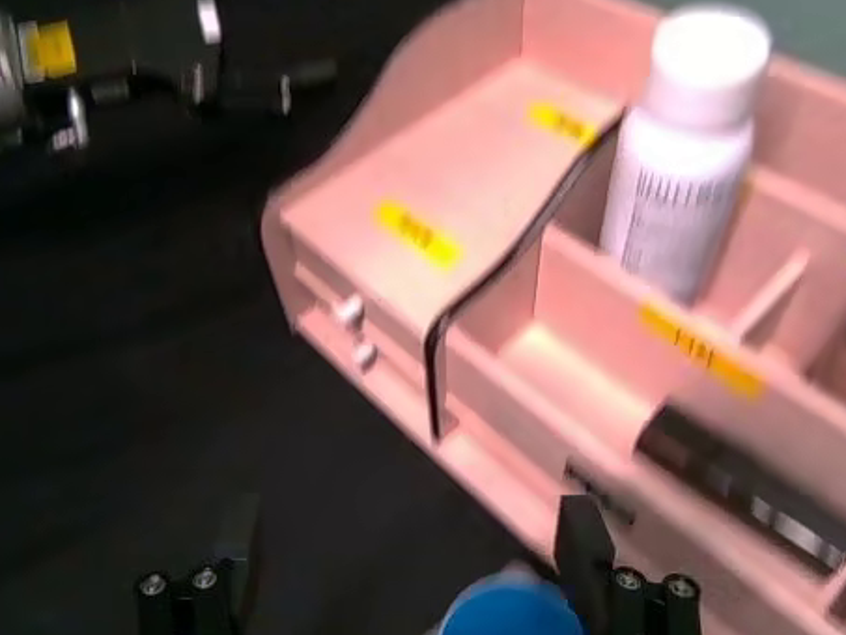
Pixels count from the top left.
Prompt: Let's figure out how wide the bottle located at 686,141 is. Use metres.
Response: About 0.041 m, judging by the image.

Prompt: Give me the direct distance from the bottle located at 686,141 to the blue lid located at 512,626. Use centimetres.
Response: Estimated: 17.2 cm.

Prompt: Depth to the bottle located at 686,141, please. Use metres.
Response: 0.235 m from the camera.

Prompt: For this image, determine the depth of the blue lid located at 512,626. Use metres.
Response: 0.249 m, roughly.

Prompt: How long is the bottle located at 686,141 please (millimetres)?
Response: Best guess, 98 mm.

